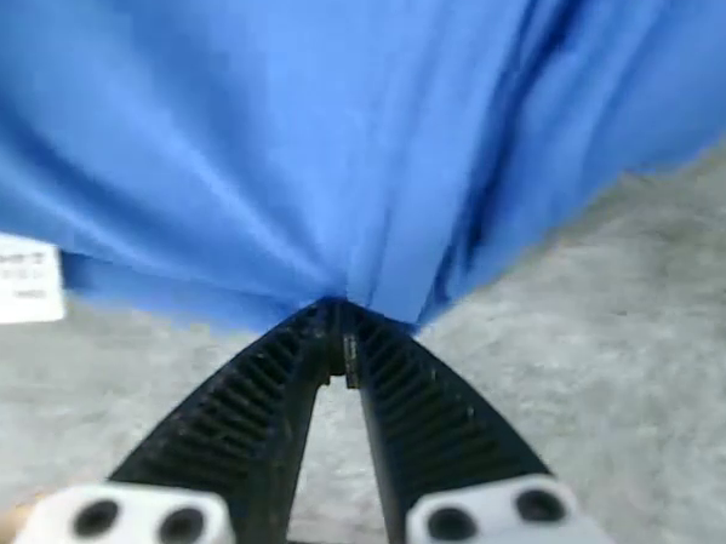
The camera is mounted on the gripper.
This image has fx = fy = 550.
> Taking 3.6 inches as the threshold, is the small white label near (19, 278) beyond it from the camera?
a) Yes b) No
a
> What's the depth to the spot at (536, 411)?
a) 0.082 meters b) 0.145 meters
b
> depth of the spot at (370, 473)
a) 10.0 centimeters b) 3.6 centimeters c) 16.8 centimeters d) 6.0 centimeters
c
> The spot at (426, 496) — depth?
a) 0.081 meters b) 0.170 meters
a
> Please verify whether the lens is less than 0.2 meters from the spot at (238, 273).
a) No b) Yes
b
